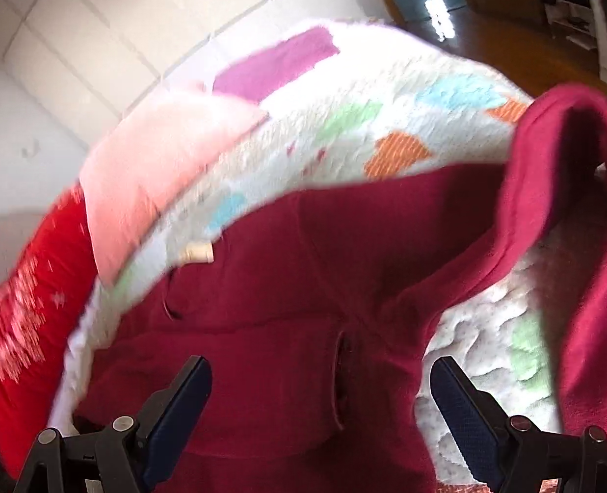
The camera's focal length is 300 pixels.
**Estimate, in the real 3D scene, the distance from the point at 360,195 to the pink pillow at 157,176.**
36.6cm

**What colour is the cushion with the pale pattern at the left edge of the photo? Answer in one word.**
Red

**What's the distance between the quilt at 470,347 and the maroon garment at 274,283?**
15.0cm

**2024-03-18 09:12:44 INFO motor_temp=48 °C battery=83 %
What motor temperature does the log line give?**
The log line gives a motor temperature of 48 °C.

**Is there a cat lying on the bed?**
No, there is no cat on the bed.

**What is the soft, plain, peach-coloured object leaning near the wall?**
It is a pillow.

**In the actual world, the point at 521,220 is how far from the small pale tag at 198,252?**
30.0cm

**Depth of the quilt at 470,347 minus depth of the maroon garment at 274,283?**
-9.9cm

